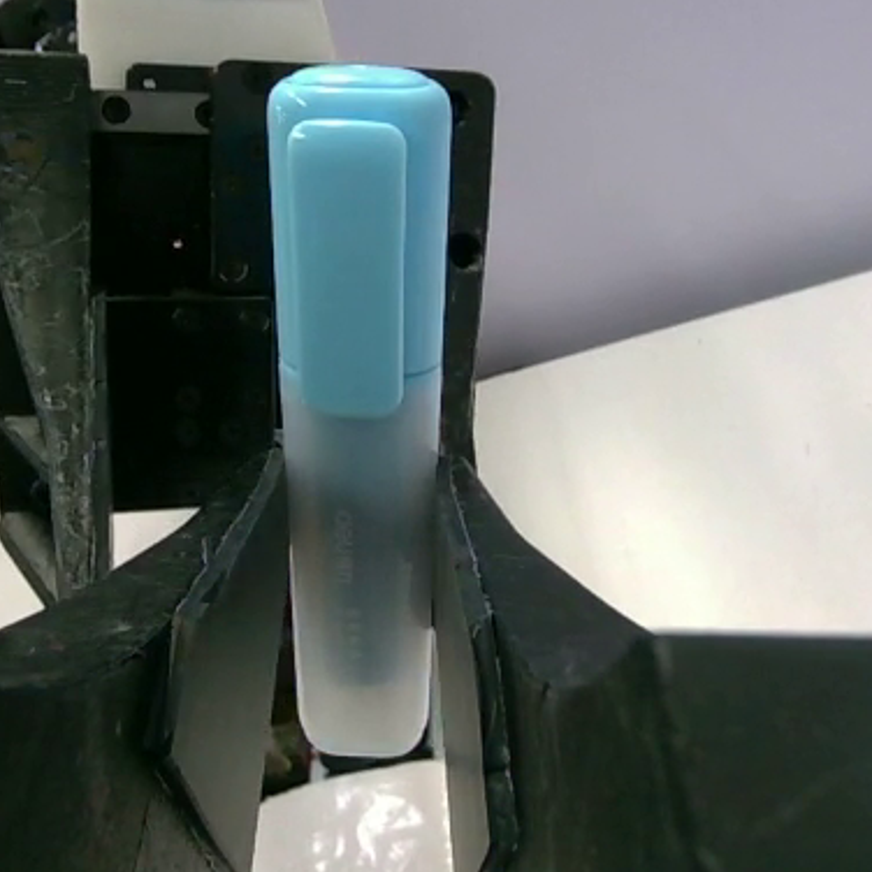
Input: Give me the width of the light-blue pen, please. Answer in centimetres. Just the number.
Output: 2.3
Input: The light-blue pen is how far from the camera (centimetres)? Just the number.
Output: 11.3
